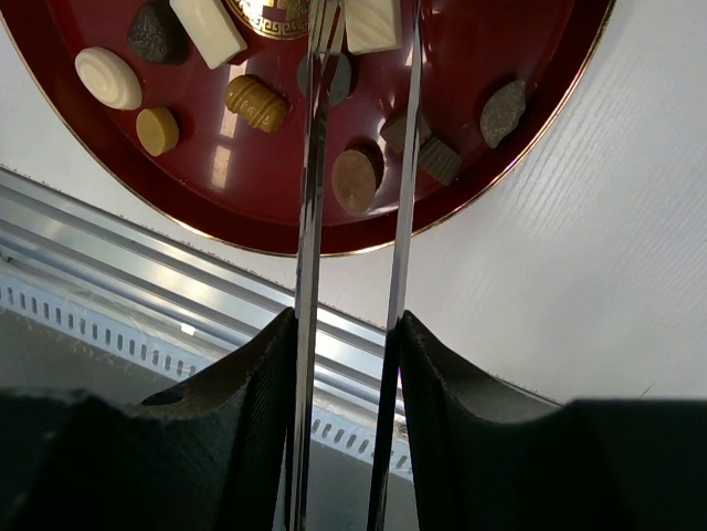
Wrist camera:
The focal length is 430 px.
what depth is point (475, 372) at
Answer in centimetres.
Somewhere near 9.2 cm.

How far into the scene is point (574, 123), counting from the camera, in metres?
Point (574, 123) sits about 0.218 m away.

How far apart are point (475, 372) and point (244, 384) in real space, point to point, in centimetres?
The distance is about 4.8 cm.

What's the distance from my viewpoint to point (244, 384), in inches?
Maybe 3.2 in.

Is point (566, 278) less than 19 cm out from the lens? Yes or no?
no

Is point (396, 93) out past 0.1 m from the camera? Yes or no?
yes

